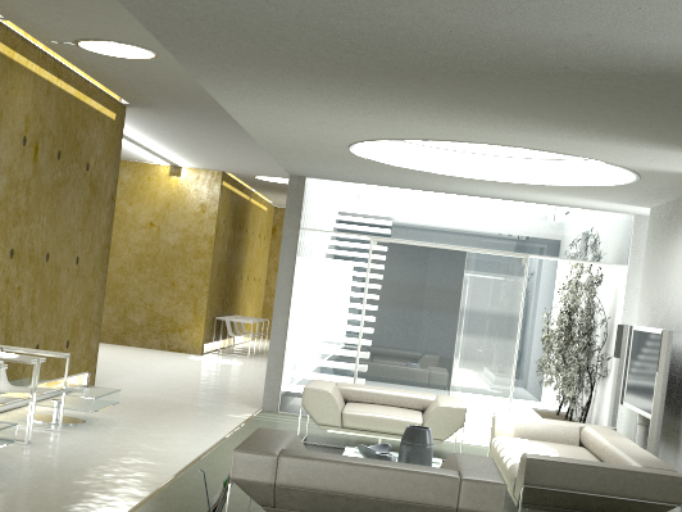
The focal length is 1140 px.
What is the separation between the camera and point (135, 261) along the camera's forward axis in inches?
800

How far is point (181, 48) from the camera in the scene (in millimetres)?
6311

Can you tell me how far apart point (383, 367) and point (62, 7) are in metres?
5.93

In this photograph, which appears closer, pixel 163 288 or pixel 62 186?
pixel 62 186

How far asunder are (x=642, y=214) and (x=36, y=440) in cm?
718

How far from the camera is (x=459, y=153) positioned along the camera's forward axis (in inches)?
433

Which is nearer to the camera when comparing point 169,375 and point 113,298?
point 169,375

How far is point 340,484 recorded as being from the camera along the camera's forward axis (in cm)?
600

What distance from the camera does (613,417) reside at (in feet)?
37.1

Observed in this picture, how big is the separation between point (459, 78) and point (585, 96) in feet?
2.34

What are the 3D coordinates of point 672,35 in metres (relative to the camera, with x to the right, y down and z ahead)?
(1.38, -0.91, 4.79)

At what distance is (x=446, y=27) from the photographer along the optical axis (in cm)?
512

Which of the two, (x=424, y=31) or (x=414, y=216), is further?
(x=414, y=216)

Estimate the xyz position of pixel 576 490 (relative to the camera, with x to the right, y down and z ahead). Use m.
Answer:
(1.48, 1.48, 7.12)

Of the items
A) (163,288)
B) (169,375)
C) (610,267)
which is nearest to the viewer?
(610,267)

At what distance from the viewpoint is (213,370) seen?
17442 millimetres

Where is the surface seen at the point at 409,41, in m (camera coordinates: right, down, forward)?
(0.33, -1.02, 5.49)

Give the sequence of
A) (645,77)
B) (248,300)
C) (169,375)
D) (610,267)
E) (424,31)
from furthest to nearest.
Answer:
(248,300) → (169,375) → (610,267) → (645,77) → (424,31)

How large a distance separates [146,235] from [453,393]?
9.11m

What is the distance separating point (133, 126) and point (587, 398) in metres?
6.90

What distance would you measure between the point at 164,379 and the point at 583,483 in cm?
893

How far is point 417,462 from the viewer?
27.9 ft

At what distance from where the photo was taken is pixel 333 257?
509 inches
